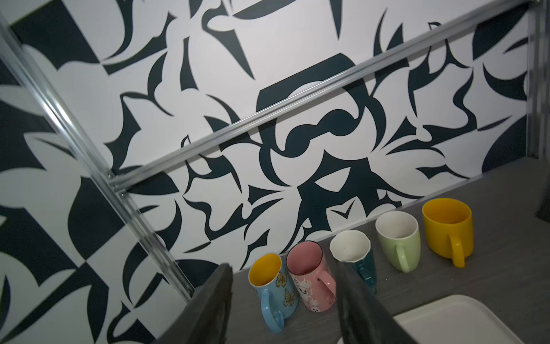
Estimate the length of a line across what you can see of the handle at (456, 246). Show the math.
Real span ~ 6.0 cm
Edge pixels: (455, 235), (459, 267)
Span in the image = sqrt((459 - 455)**2 + (267 - 235)**2) = 32 px
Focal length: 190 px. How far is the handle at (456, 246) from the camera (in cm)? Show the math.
Distance from the camera = focal length * real span / span in the image = 190 * 6.0 / 32 = 35.6 cm
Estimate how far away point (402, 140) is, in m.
0.58
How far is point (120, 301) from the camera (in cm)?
48.3
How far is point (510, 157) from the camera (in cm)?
60.2
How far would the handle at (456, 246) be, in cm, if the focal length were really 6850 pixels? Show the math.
Distance from the camera = focal length * real span / span in the image = 6850 * 6.0 / 32 = 1284.4 cm
